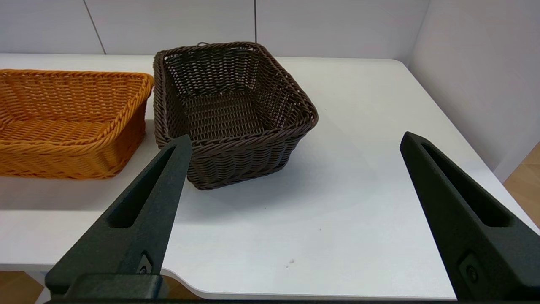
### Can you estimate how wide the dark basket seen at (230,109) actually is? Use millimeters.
204

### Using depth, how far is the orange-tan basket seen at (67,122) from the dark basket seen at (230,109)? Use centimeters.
29.0

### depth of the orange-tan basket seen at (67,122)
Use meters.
0.482

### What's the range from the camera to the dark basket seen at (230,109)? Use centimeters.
51.0

